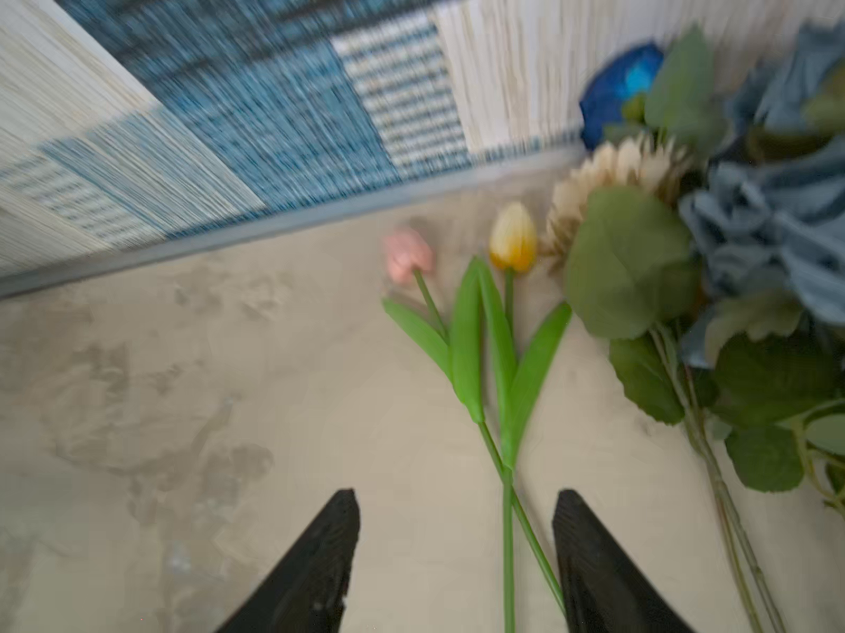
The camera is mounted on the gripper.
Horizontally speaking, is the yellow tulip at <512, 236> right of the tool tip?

yep

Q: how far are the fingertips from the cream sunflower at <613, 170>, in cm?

Measured at the fingertips, my distance to the cream sunflower at <613, 170> is 16.9 cm.

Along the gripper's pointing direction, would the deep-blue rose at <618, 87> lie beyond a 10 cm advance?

yep

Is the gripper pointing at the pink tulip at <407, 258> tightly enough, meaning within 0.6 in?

nope

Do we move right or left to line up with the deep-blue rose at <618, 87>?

To grasp the deep-blue rose at <618, 87>, the jaws have to slide right.

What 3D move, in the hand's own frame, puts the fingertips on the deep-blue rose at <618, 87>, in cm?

The TCP reaches the deep-blue rose at <618, 87> after a tool-frame translation of 10.9 cm right, 10.6 cm up and 20.6 cm forward.

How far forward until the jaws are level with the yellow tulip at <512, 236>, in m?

Only counting the approach direction, the yellow tulip at <512, 236> is forward of the fingertip plane by 0.163 m.

